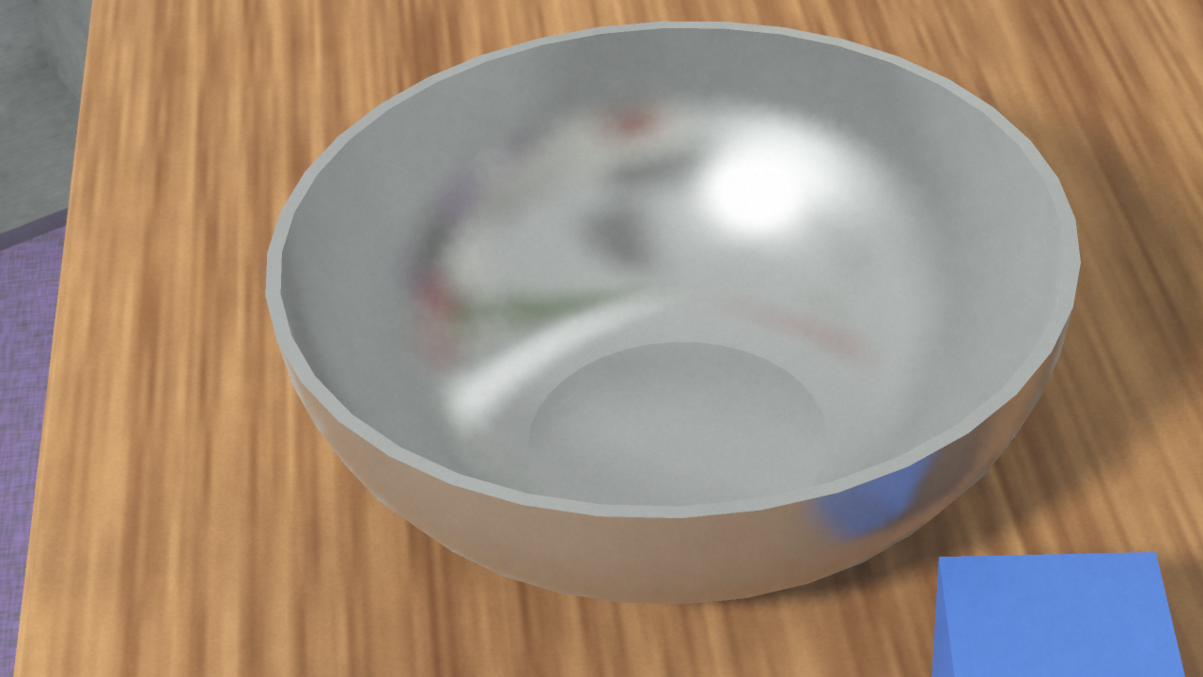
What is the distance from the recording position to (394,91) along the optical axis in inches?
24.36

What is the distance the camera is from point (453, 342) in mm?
515

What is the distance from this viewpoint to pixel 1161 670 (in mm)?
404

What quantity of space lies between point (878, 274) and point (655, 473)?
0.07 meters

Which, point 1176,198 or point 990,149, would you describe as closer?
point 990,149

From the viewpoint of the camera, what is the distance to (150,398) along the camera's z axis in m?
0.53

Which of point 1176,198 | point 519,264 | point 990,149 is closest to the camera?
point 990,149

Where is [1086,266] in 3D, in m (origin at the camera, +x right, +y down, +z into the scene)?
(0.115, -0.017, 0.546)

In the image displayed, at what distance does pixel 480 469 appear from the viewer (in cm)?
49.3

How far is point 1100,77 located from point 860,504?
234mm

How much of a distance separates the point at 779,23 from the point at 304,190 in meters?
0.20

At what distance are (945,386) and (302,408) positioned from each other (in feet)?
0.47

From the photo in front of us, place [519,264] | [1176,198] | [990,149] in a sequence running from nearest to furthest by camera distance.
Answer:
[990,149] < [519,264] < [1176,198]

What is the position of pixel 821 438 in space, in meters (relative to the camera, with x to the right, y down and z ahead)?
(0.048, 0.022, 0.498)

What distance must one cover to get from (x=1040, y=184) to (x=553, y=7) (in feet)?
0.69

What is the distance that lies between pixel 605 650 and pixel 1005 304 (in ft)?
0.37

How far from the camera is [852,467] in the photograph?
0.49 m

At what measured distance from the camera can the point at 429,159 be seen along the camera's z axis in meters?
0.52

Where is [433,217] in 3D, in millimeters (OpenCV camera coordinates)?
(-38, -27, 521)

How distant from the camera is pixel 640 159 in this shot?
0.54 metres

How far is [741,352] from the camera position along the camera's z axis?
0.52 meters

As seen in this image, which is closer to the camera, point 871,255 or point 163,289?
point 871,255
